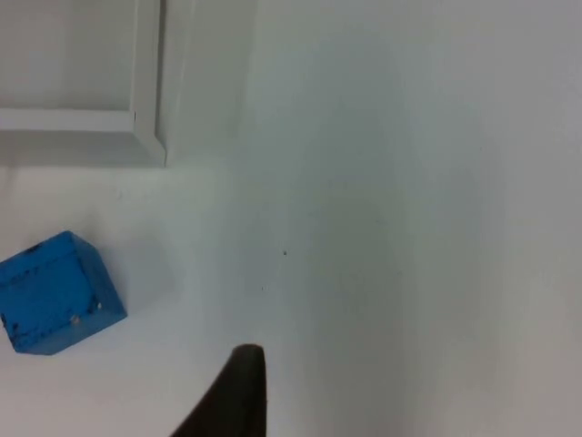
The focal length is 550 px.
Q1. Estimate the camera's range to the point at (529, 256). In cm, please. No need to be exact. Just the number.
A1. 36

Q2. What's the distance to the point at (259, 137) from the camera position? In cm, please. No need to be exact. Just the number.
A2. 37

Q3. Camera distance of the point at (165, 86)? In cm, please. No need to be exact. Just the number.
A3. 38

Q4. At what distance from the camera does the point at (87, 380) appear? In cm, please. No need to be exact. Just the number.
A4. 34

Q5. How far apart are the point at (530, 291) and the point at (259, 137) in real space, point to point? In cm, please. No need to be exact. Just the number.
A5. 20

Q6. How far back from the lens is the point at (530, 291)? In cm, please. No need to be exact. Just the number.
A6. 35

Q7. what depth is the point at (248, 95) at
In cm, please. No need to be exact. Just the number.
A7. 38

